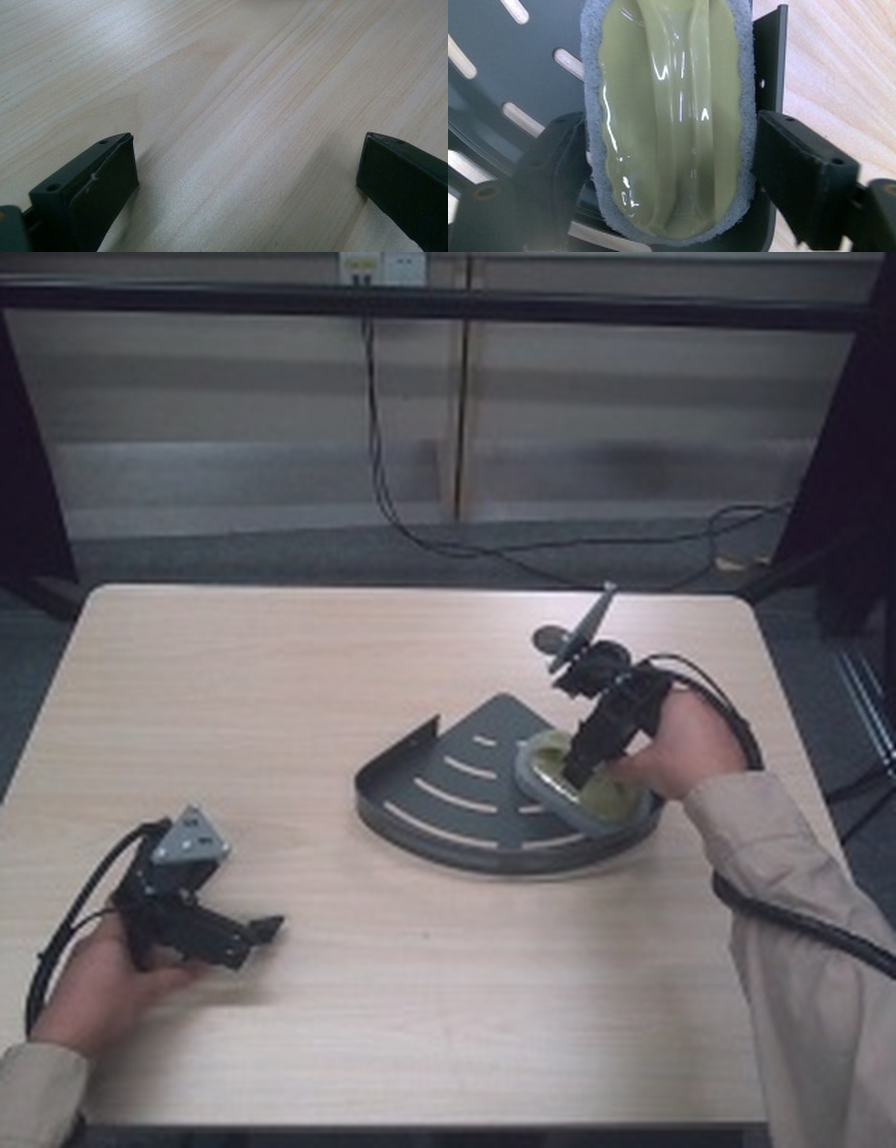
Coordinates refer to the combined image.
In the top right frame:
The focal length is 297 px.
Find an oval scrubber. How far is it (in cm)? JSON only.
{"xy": [670, 87], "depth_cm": 9.1}
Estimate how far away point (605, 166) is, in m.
0.115
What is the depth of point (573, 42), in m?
0.156
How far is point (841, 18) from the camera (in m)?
0.159
